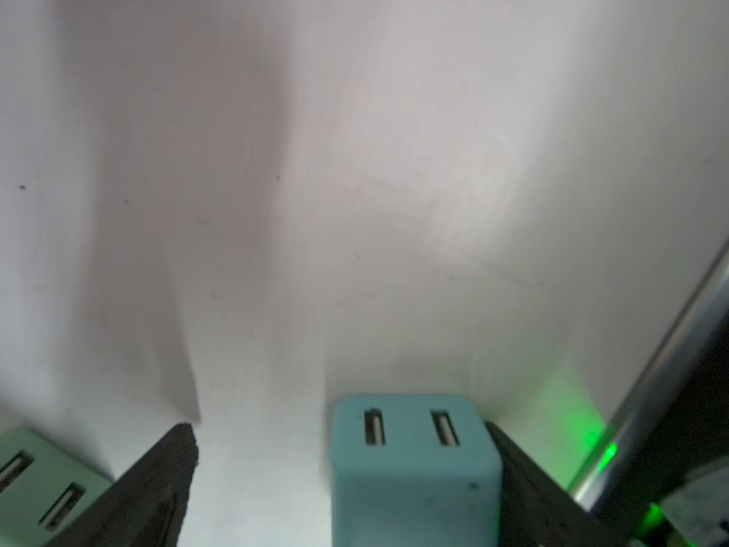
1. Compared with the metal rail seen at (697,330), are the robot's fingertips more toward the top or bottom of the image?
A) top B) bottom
B) bottom
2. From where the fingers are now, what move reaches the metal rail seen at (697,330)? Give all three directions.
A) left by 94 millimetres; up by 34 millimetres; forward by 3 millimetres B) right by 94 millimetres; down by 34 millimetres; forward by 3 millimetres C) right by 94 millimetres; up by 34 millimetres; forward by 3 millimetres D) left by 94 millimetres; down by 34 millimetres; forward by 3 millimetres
C) right by 94 millimetres; up by 34 millimetres; forward by 3 millimetres
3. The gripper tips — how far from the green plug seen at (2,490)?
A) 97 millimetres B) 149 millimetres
A) 97 millimetres
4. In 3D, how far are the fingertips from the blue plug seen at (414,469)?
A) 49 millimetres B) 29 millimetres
B) 29 millimetres
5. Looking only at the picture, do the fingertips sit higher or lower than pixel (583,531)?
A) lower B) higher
B) higher
